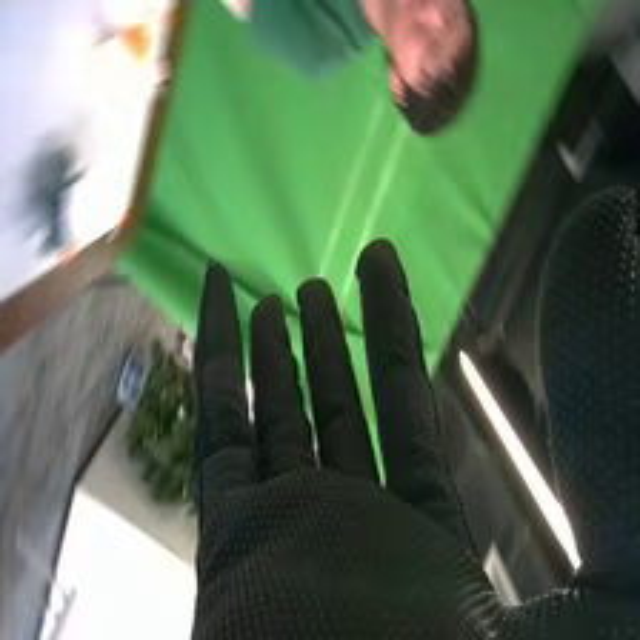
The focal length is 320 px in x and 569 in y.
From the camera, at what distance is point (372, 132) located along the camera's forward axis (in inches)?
50.52

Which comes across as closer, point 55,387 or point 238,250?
point 238,250

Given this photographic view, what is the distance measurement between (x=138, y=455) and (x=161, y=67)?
2618 millimetres

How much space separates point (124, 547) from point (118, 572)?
0.129 metres

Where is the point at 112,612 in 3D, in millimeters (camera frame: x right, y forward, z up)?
(-1568, 2385, -1238)

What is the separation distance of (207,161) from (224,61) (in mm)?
225

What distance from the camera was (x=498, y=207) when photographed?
135.7 centimetres

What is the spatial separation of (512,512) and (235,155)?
6.411 ft

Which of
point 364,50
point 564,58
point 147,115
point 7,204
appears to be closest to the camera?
point 7,204

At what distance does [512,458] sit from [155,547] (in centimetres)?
242.7

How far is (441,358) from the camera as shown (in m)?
2.909

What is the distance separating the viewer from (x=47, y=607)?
2.333 metres

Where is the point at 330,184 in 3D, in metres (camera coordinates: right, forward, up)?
(0.028, 1.315, 0.306)

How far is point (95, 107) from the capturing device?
26.2 cm

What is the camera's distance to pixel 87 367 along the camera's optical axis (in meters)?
1.940

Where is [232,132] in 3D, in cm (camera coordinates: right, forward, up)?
(-35.4, 126.5, 40.9)

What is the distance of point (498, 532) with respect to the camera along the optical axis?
2033 millimetres

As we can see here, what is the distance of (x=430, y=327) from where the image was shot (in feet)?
4.830

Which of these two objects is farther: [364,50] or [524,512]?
[524,512]

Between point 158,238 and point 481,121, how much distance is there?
4.430 ft

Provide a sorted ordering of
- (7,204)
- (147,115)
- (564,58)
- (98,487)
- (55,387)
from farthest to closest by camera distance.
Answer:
(98,487)
(55,387)
(564,58)
(147,115)
(7,204)

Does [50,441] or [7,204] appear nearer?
[7,204]

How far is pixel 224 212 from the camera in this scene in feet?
4.357
